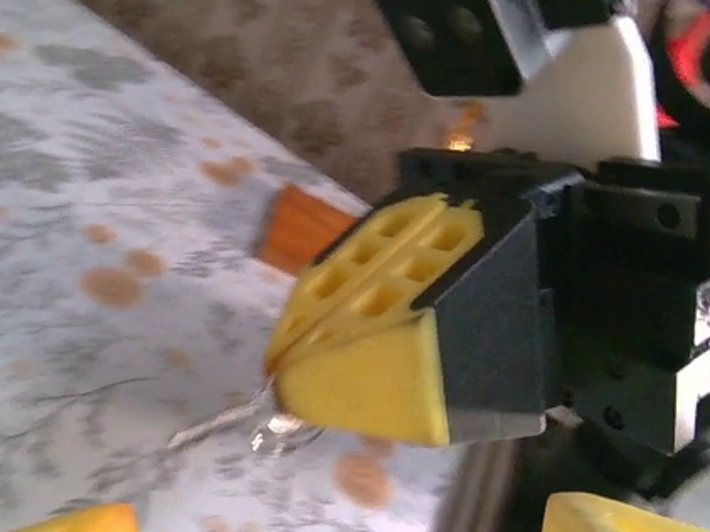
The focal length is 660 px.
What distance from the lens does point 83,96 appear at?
23.68 inches

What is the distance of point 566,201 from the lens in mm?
163

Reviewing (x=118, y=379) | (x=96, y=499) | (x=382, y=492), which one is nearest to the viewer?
(x=96, y=499)

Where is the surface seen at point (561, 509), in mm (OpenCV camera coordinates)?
(27, 32, 87)

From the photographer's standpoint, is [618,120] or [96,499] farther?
[96,499]

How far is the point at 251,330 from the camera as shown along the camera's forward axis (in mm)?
460

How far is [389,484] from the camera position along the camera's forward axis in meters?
0.410

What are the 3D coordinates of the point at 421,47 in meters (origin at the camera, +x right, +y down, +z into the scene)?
(0.017, -0.057, 0.174)

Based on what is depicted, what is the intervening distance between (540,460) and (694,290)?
0.331 metres

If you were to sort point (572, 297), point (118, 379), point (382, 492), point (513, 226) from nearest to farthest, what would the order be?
point (513, 226) → point (572, 297) → point (118, 379) → point (382, 492)

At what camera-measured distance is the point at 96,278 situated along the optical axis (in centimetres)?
42.2

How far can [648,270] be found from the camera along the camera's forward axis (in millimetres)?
157

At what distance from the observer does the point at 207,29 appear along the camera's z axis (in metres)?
0.779

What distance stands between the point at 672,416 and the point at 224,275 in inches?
15.05

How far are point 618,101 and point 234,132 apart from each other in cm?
57.9

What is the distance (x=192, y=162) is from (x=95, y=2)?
14.38 inches

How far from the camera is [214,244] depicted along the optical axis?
0.520 meters

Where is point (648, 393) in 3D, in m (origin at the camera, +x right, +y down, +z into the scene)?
(0.071, 0.031, 0.160)

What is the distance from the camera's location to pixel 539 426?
0.544 ft

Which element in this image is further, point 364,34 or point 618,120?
point 364,34

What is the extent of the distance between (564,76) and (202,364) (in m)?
0.304

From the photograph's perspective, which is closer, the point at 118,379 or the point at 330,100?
the point at 118,379

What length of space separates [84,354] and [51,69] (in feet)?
1.186
